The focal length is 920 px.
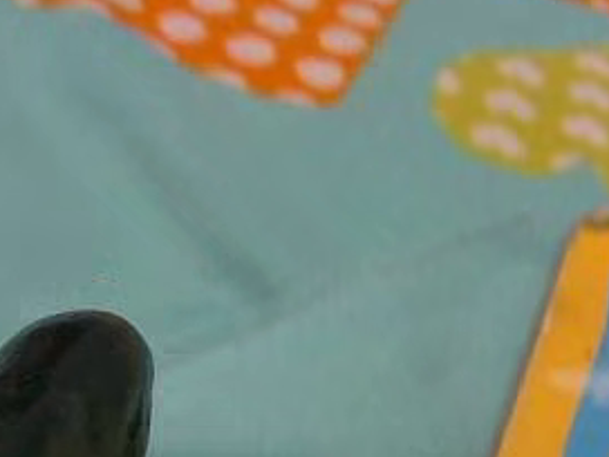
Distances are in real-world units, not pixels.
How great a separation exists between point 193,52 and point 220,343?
0.152 m

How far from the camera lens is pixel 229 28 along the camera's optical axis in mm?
370

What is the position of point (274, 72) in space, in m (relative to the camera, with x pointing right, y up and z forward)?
(-0.010, 0.057, 0.349)

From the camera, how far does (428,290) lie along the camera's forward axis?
0.258 meters

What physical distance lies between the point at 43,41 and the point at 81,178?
79mm

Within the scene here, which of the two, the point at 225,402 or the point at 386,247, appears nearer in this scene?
the point at 225,402

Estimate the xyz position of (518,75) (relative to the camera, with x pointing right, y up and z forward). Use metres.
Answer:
(0.090, 0.064, 0.382)

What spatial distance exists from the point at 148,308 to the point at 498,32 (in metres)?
0.237

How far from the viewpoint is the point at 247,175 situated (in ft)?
0.974

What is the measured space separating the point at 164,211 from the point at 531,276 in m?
0.111

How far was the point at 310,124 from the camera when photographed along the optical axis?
32.6cm

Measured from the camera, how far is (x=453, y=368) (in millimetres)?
231

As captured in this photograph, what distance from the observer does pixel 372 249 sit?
27.5 centimetres

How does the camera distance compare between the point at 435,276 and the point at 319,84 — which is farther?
the point at 319,84

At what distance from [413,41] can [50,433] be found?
335 mm

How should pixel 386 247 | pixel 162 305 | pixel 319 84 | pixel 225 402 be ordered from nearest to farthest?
pixel 225 402 → pixel 162 305 → pixel 386 247 → pixel 319 84

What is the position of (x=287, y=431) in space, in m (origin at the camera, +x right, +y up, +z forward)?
(-0.004, -0.046, 0.204)

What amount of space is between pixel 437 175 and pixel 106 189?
111 millimetres

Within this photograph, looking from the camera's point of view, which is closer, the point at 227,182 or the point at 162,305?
the point at 162,305

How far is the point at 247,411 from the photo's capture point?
0.208 metres

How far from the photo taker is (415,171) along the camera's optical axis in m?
0.315

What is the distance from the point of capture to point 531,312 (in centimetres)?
25.6

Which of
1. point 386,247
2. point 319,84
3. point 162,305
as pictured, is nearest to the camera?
point 162,305
